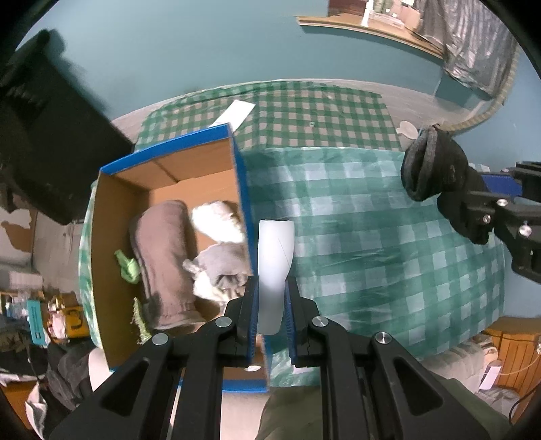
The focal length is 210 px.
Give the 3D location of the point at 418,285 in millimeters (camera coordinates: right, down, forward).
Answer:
(248, 95, 271)

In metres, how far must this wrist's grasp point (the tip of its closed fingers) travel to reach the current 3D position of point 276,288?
0.015

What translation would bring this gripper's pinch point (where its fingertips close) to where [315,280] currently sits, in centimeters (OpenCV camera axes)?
(6.8, 4.1, 15.9)

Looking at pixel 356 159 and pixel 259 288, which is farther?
pixel 356 159

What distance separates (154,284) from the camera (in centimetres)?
25.8

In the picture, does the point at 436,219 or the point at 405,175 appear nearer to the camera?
the point at 405,175

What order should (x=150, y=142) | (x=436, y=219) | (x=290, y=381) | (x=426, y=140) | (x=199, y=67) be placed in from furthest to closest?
(x=150, y=142) > (x=199, y=67) > (x=436, y=219) > (x=290, y=381) > (x=426, y=140)

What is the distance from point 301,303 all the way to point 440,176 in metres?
0.102

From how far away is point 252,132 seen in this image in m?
0.731

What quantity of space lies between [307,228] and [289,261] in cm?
19.1

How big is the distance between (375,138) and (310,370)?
32.02 inches

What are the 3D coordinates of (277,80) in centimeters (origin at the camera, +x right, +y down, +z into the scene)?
(3.6, -64.5, 74.0)

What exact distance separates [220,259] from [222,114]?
2.510 feet

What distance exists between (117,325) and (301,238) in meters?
0.313

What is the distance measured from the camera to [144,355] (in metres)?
0.053

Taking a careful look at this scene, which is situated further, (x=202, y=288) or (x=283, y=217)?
(x=283, y=217)

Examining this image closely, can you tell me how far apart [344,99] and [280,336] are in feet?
3.014

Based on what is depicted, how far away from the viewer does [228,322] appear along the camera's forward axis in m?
0.078

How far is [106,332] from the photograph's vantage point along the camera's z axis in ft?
0.633

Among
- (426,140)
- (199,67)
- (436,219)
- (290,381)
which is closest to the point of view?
(426,140)

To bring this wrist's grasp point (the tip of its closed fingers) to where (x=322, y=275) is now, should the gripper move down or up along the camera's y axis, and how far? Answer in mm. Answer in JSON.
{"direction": "down", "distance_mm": 34}

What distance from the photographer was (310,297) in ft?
0.932

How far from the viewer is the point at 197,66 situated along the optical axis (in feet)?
2.043

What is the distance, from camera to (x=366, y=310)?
272 mm

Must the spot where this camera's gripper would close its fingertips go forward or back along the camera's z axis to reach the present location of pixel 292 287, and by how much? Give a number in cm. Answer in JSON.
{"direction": "back", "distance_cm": 2.3}

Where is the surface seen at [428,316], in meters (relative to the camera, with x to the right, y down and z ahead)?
(0.275, 0.154, 0.255)

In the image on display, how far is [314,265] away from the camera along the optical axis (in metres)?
0.294
